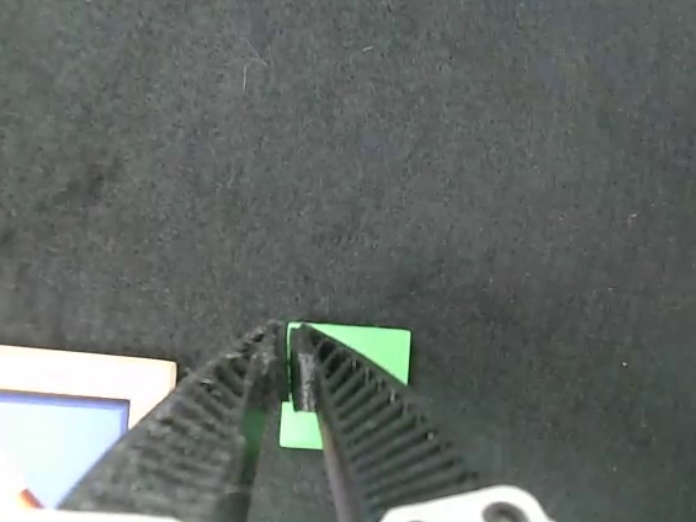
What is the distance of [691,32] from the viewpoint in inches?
7.18

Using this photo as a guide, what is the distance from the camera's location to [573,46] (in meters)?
0.178

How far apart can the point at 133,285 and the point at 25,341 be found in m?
0.035

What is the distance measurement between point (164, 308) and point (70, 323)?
0.027 m

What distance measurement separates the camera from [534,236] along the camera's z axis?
17.6 cm

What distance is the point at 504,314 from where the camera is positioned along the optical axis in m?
0.174

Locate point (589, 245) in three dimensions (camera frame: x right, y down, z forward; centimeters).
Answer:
(7.5, -0.5, 17.7)

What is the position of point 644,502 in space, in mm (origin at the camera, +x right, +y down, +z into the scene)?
(93, 76, 177)

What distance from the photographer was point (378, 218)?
0.561 ft

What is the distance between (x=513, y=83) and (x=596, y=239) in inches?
2.18

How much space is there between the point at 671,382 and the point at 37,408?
19.1 centimetres

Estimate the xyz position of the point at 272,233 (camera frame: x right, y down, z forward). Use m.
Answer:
(-0.023, -0.008, 0.168)

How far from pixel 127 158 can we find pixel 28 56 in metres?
0.041

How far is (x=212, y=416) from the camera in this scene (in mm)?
97

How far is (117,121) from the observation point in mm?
164

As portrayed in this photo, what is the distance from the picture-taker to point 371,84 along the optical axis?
0.172 metres

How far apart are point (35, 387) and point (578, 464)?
0.164 m

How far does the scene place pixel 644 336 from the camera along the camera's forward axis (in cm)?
17.9
